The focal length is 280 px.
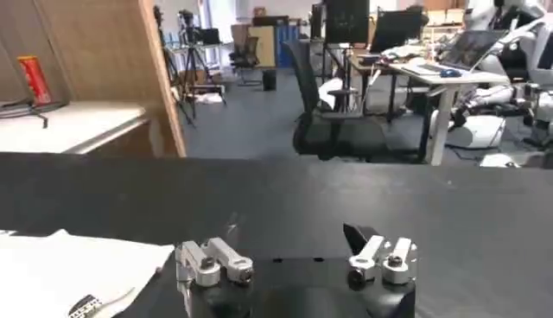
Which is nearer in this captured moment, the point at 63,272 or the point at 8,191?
the point at 63,272

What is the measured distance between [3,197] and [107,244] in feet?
1.05

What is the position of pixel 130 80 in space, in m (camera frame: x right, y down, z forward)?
(-0.746, -0.413, 1.410)

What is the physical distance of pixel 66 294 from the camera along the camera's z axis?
0.32 metres

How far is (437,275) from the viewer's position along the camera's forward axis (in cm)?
32.9

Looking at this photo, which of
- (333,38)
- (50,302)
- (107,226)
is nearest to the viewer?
(50,302)

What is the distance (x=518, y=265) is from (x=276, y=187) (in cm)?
36.1

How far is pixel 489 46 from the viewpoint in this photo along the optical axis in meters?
1.52

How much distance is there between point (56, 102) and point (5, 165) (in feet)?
2.74

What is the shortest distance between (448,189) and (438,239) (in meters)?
0.15

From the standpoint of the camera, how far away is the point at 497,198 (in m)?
0.46

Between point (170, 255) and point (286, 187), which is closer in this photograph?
point (170, 255)

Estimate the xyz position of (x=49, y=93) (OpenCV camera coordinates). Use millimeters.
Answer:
(-1151, -346, 1397)

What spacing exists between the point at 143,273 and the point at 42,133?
35.66 inches

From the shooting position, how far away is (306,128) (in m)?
1.74

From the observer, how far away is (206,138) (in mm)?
3296

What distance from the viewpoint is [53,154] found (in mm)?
732

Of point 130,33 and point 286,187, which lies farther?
point 130,33

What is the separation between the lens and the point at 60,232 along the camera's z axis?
434mm

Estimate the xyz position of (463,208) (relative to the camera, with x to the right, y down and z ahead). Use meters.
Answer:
(0.291, 0.072, 0.440)

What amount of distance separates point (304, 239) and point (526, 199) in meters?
0.38

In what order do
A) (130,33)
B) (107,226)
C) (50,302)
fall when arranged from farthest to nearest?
(130,33)
(107,226)
(50,302)

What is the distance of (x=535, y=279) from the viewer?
316 millimetres
